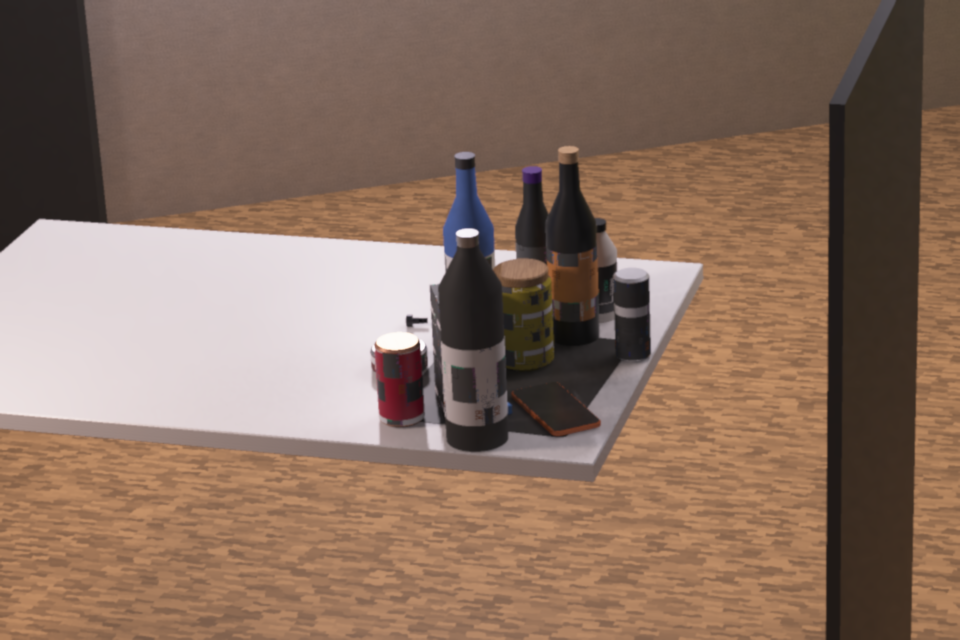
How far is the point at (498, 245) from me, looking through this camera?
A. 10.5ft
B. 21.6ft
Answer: B
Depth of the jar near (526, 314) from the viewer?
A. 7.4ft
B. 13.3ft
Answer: B
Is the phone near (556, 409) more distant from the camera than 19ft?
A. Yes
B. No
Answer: B
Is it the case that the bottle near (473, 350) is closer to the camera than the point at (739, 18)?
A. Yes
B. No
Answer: A
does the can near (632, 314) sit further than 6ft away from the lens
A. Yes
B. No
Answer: A
